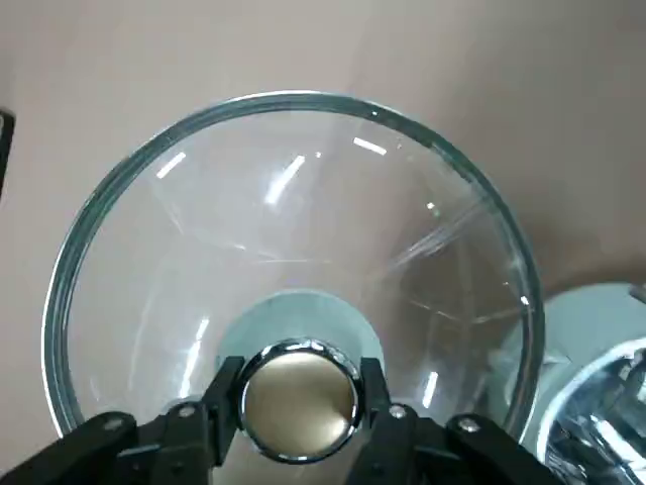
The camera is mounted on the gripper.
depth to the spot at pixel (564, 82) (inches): 15.9
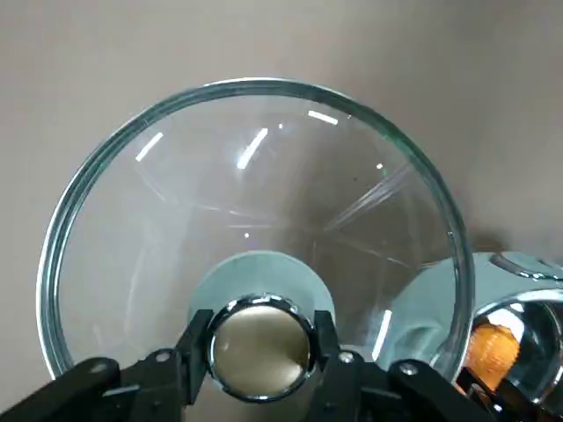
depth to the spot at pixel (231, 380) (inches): 4.9
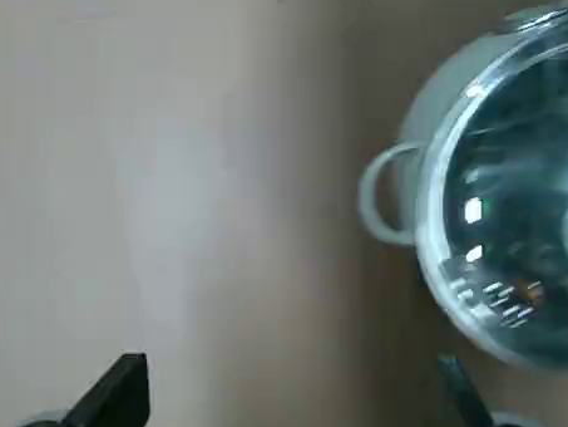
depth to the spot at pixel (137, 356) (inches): 5.6
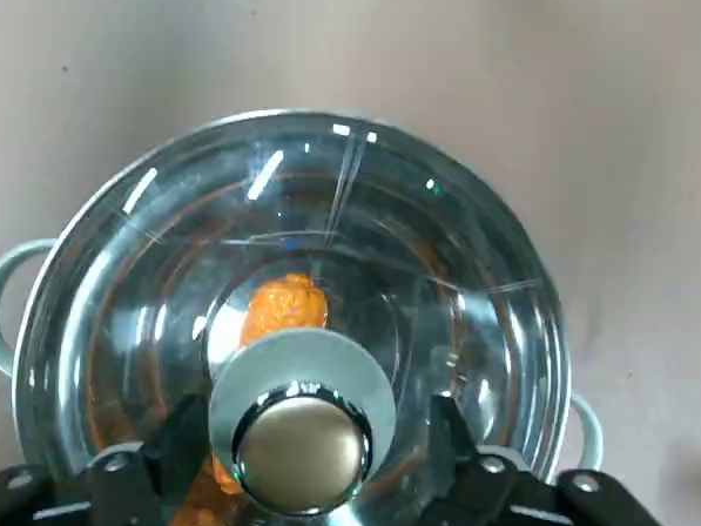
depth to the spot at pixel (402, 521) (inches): 8.2
